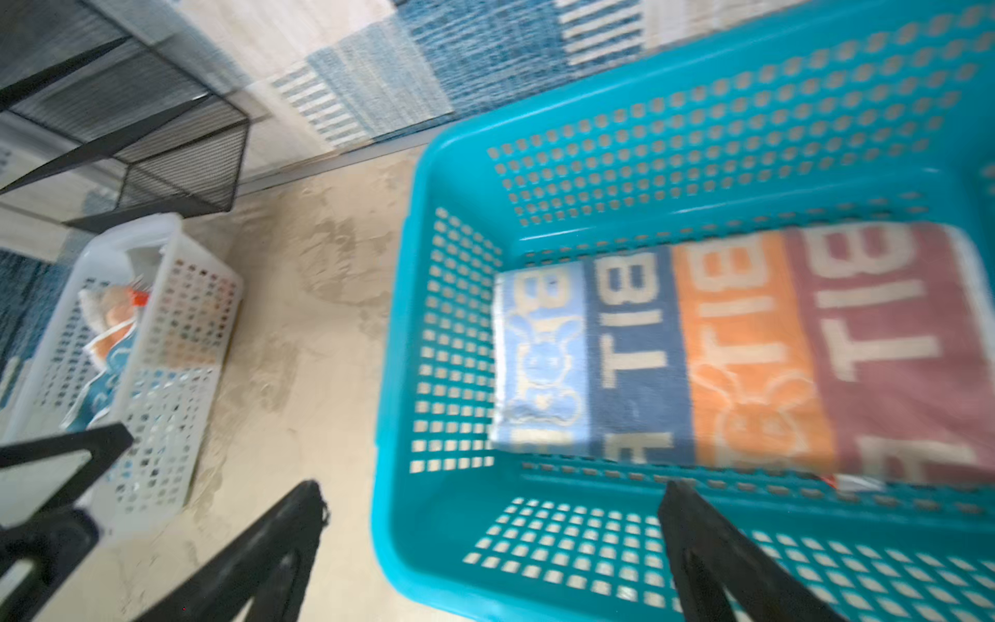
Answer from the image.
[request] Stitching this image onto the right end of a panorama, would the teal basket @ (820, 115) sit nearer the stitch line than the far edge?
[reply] No
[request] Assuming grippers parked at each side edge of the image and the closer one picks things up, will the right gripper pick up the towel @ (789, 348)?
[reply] Yes
